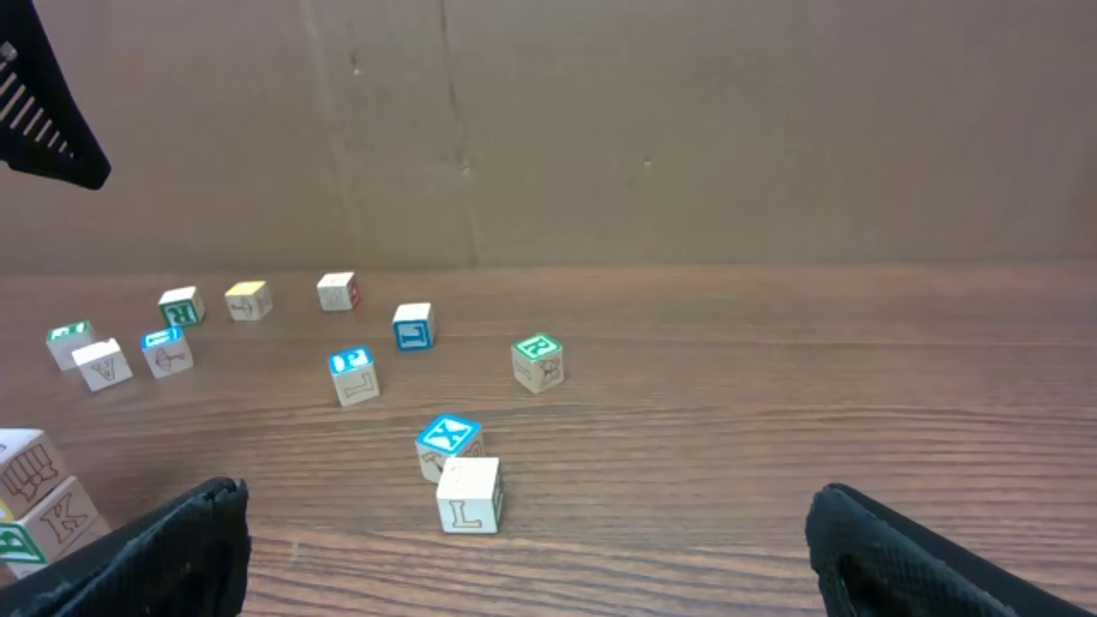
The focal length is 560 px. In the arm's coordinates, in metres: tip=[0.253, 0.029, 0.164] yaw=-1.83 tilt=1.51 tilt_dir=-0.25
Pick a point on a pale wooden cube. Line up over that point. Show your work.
Pale wooden cube: pixel (470, 487)
Going straight down, the gripper lands: below the image
Offset right in the image ≈ -0.050 m
Offset up in the image ≈ 0.150 m
Image right, in the arm's axes = (cos(yaw), sin(yaw)) = (cos(-1.83), sin(-1.83)) = (-0.256, -0.967)
Image up, in the arm's axes = (-sin(yaw), cos(yaw)) = (0.967, -0.256)
Move = offset right * image right + offset up * image up = -0.050 * (-0.256, -0.967) + 0.150 * (0.967, -0.256) = (0.158, 0.010) m
Goal = tip + move = (0.253, 0.029) + (0.158, 0.010) = (0.411, 0.039) m
Length of the move = sqrt(0.158^2 + 0.010^2) = 0.158 m
Lined up already (within 0.02 m)? 0.158 >= 0.02, so no
